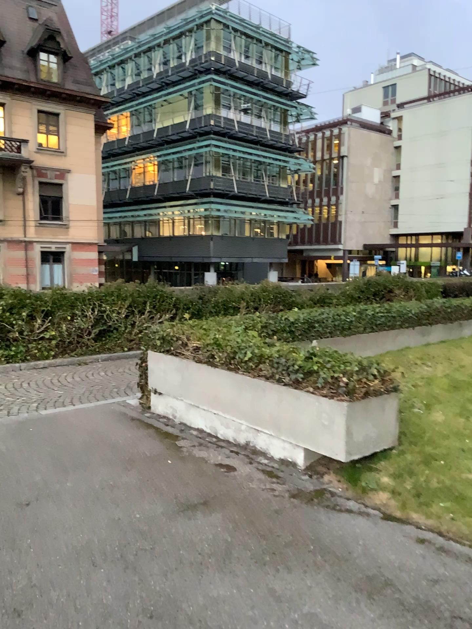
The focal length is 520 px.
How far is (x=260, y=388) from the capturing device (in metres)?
4.27

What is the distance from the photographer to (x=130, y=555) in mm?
2752

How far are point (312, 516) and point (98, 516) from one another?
130 cm

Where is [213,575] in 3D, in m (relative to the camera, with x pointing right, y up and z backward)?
(-0.10, -1.32, -2.57)

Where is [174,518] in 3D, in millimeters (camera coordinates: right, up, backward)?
(-366, -1276, -3158)

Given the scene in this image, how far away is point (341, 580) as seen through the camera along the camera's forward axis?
2.49 metres

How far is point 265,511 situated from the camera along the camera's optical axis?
3.24 metres

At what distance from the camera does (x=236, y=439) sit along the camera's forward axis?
4.61 metres

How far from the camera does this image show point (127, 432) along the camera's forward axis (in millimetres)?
4855

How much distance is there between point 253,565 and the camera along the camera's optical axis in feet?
8.69

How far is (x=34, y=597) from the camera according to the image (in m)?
2.42

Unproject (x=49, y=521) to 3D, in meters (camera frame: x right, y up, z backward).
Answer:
(-1.12, -1.28, -3.14)

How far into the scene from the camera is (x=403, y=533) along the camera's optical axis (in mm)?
2922

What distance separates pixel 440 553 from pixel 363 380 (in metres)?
1.33

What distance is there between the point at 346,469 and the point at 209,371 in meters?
1.58
